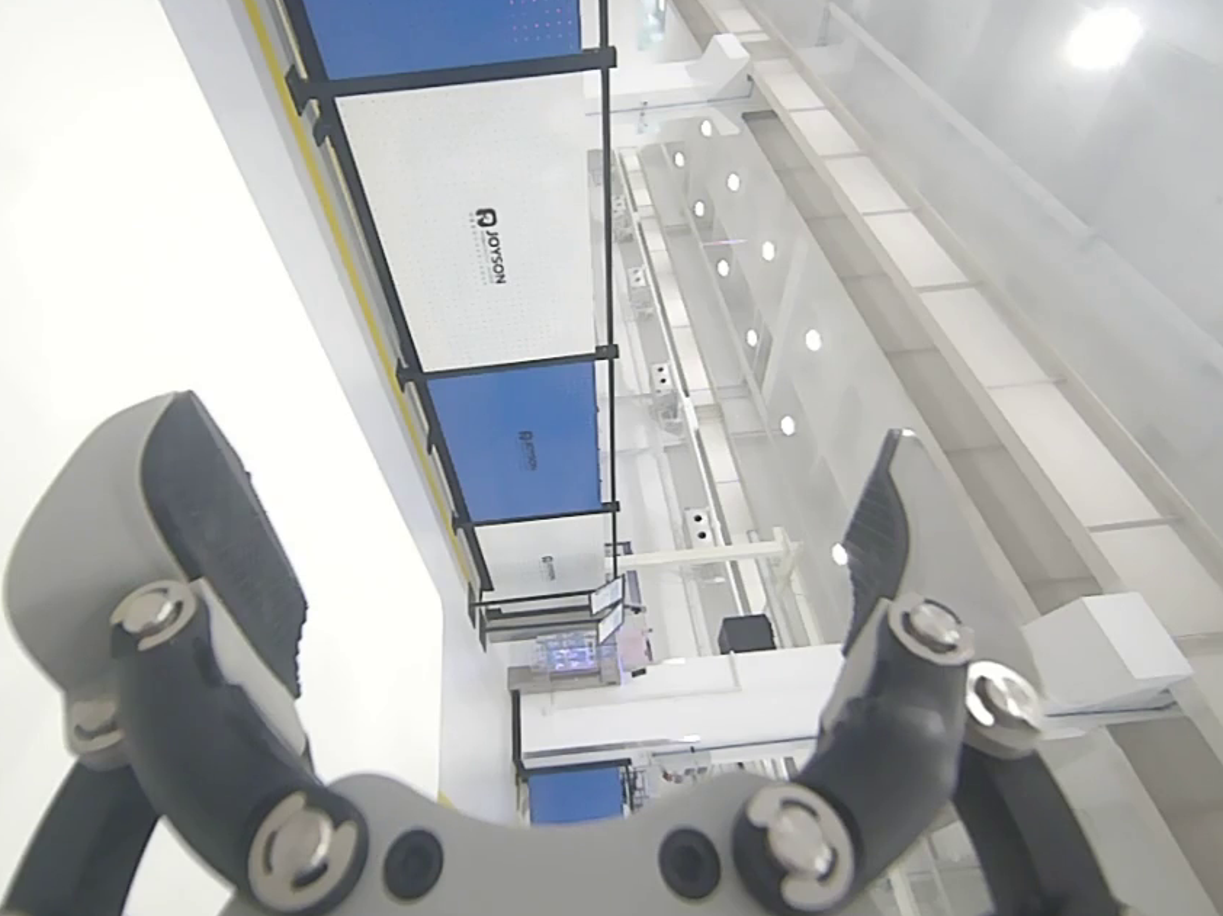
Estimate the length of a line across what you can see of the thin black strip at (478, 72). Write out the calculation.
Physical size ≈ 100.8 cm
Edge pixels: (308, 92), (616, 56)
Size in the image = √((616 - 308)² + (92 - 56)²) = 310 px
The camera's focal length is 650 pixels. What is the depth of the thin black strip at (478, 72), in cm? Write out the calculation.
Distance from the camera = focal length · physical size / size in the image = 650 · 100.8 / 310 = 211.4 cm
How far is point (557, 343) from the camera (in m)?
3.051
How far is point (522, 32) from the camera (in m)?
2.043
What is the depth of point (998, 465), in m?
4.752
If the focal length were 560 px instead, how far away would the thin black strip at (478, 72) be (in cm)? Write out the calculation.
Distance from the camera = focal length · physical size / size in the image = 560 · 100.8 / 310 = 182.1 cm
